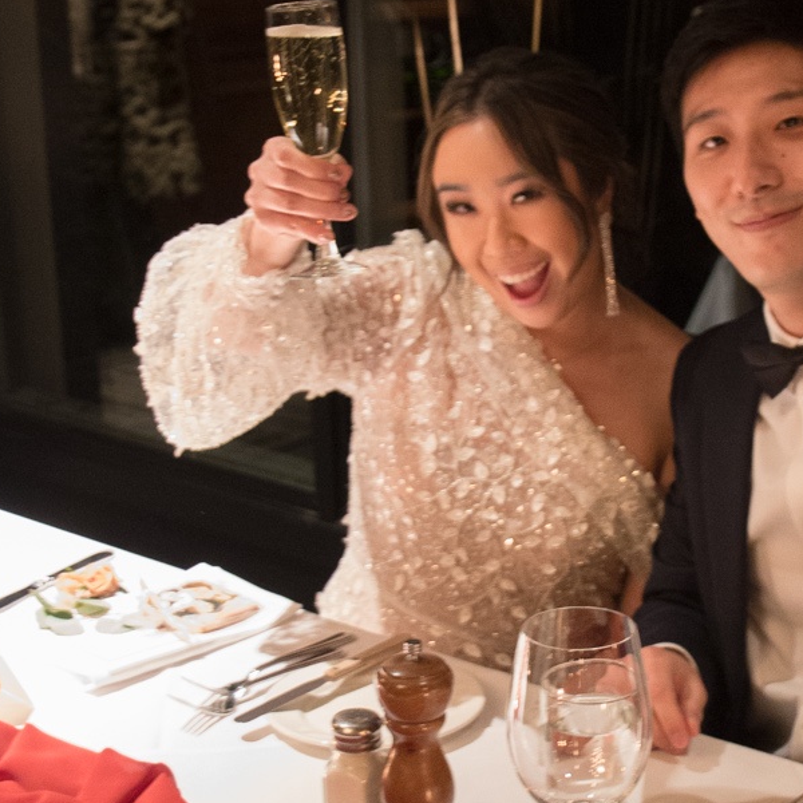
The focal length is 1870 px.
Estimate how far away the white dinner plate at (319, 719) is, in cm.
169.0
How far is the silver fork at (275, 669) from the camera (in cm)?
175.8
